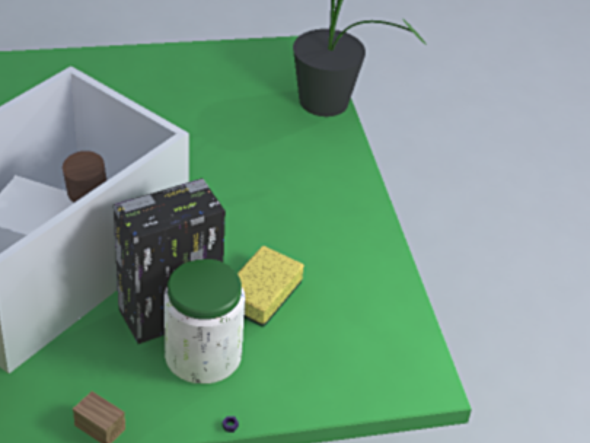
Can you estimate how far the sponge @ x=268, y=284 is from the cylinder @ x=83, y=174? 0.8 feet
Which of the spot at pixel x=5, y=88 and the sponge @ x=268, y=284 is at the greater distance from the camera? the spot at pixel x=5, y=88
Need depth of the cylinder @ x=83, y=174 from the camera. 4.3 feet
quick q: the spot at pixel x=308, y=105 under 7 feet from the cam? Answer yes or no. yes
